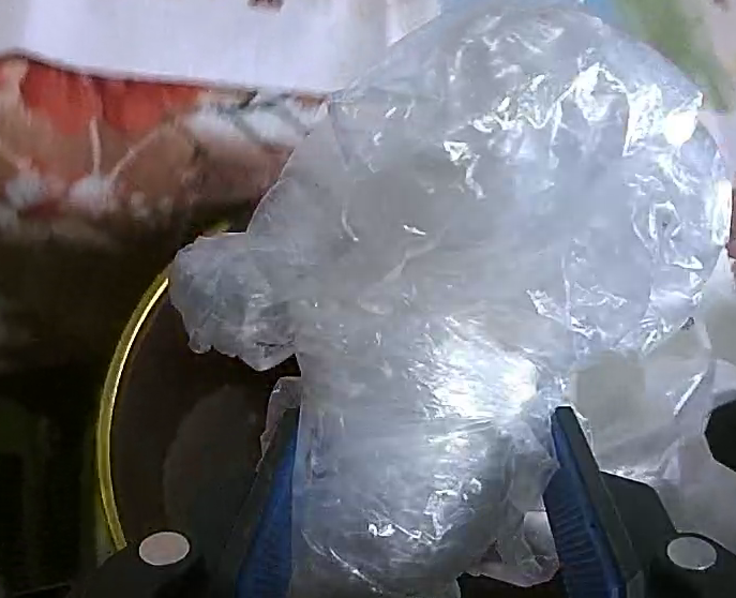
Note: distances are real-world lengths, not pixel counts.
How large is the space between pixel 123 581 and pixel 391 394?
0.172ft

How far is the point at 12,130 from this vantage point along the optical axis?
226 millimetres

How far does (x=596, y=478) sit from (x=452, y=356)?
0.03 meters

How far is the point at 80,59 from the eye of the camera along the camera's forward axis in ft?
0.72

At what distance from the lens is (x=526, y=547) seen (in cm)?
11.6

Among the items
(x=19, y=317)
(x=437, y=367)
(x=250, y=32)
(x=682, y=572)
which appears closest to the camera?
(x=682, y=572)

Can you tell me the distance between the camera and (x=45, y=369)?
48.2 centimetres

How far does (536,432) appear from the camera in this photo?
10.9cm

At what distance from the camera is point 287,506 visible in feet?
0.33

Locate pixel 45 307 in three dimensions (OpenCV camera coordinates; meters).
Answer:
(-0.191, 0.006, 0.356)

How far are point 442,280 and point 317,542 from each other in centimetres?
5.1

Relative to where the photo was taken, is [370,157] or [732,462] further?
[732,462]

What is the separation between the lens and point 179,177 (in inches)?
10.46

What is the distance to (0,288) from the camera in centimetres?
32.9

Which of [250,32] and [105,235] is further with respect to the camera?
[105,235]

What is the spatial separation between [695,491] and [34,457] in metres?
0.54

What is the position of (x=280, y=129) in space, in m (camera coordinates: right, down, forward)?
(-0.037, -0.069, 0.263)

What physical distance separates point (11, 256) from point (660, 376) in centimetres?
28.8

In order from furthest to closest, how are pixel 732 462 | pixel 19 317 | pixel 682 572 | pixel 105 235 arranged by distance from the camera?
pixel 19 317
pixel 105 235
pixel 732 462
pixel 682 572

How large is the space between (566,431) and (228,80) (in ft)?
0.64

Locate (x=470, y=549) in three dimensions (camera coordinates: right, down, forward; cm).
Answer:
(1.8, 4.5, 11.1)

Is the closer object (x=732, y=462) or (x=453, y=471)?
(x=453, y=471)

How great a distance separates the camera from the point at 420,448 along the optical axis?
0.11 metres
